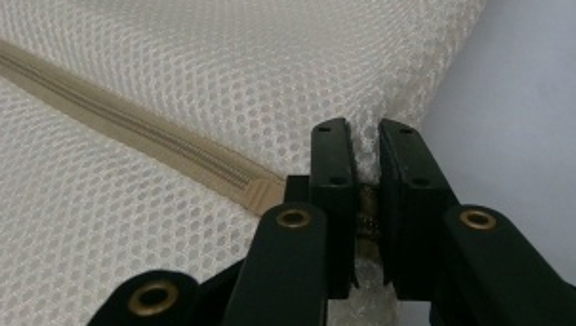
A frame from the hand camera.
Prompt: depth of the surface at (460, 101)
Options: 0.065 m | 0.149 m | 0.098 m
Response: 0.149 m

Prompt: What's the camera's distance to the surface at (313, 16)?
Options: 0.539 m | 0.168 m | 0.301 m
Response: 0.168 m

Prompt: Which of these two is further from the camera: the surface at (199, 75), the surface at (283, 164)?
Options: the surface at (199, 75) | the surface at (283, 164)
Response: the surface at (199, 75)

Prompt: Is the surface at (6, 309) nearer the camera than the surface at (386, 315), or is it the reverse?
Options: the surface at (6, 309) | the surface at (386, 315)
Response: the surface at (386, 315)

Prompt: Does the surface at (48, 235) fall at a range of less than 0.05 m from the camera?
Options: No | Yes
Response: No

